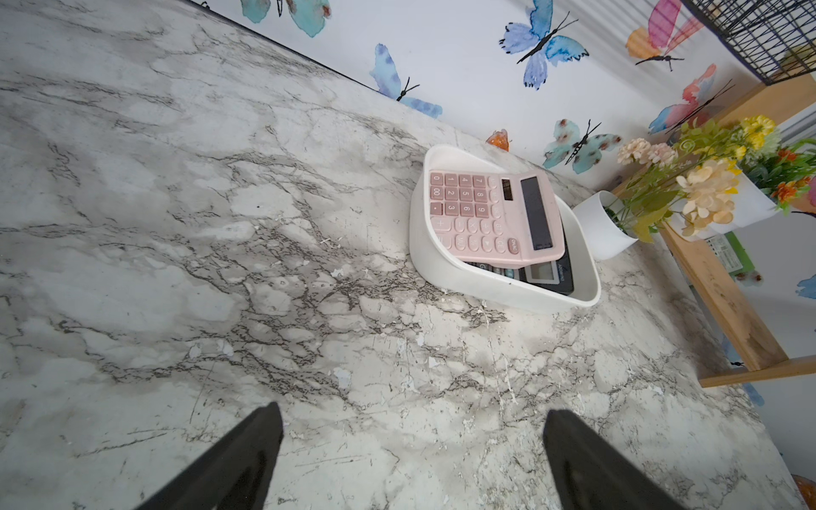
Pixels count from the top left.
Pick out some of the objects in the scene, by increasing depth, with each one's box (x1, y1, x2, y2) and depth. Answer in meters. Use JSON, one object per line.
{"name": "white plastic tray", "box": [409, 145, 601, 314], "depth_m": 0.280}
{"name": "pink calculator", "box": [428, 170, 564, 269], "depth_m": 0.292}
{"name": "black calculator", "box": [466, 243, 574, 295], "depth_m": 0.320}
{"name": "artificial flower bouquet", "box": [607, 116, 816, 242], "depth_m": 0.370}
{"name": "white flower pot", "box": [573, 191, 638, 260], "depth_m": 0.461}

